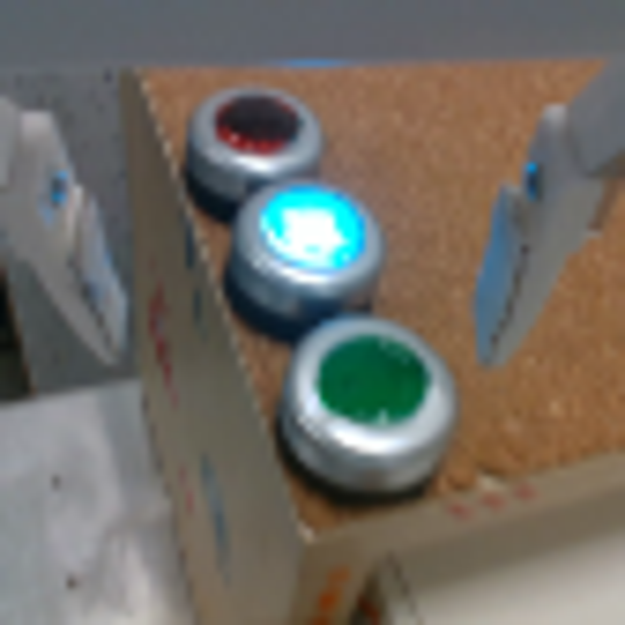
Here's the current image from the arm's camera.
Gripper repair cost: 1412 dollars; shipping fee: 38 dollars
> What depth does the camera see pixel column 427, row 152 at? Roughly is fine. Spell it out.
eighteen inches
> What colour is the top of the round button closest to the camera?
The top of the closest button is green.
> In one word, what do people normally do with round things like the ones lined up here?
Press
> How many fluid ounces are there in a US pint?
There are 16 US fluid ounces in a US pint.
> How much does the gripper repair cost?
1412 dollars
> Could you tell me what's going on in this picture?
Three round, silver-rimmed buttons sit in a row along the edge of a brown, speckled surface on top of a box. The middle one is glowing brightly, and two gripper fingers reach in from the left and right sides.
